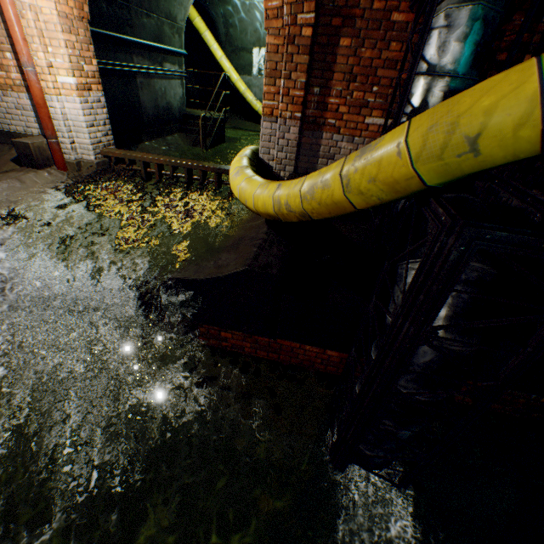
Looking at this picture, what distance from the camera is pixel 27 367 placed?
17.6 feet

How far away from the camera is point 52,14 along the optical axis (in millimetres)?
4020

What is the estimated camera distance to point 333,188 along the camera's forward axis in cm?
197

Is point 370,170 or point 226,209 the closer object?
point 370,170

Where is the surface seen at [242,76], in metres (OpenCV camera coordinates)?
(-1.34, -8.90, 12.41)

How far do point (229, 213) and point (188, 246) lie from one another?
1276mm

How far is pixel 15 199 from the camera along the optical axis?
4117 mm

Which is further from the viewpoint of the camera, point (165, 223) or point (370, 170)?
point (165, 223)

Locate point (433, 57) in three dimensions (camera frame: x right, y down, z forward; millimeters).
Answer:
(1498, -1996, 2529)

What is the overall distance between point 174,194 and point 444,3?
185 inches

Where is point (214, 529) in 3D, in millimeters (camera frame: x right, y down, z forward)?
(-1037, 4649, 4918)

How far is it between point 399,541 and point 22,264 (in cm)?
755

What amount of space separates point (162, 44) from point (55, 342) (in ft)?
26.1

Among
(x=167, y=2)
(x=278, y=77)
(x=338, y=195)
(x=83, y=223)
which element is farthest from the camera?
(x=167, y=2)

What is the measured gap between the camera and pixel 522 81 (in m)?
1.12

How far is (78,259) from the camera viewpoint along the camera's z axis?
12.9 ft

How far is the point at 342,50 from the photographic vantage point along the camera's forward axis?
11.6 feet

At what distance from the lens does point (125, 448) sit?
560 cm

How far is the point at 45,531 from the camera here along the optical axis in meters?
4.85

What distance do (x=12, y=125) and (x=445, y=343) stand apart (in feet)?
24.6

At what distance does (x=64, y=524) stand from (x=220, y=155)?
9.50 meters

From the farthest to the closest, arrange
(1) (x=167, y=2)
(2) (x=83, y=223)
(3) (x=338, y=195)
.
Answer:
(1) (x=167, y=2) → (2) (x=83, y=223) → (3) (x=338, y=195)

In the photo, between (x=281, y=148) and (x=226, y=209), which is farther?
(x=226, y=209)
